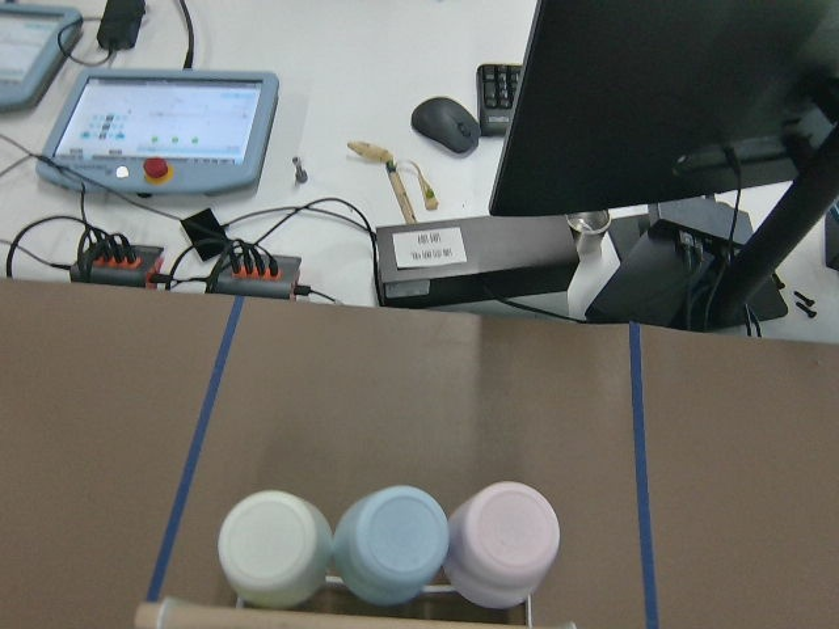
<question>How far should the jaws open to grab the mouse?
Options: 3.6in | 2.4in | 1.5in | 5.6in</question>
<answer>2.4in</answer>
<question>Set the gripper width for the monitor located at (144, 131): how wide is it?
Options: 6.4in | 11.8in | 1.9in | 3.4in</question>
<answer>11.8in</answer>
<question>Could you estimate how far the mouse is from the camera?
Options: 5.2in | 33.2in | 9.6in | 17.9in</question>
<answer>33.2in</answer>
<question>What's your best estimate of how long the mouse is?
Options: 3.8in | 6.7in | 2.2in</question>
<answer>3.8in</answer>
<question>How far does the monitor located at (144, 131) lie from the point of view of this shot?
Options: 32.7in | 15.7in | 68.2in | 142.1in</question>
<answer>32.7in</answer>
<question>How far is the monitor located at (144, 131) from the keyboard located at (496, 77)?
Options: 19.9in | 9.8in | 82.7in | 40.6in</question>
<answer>19.9in</answer>
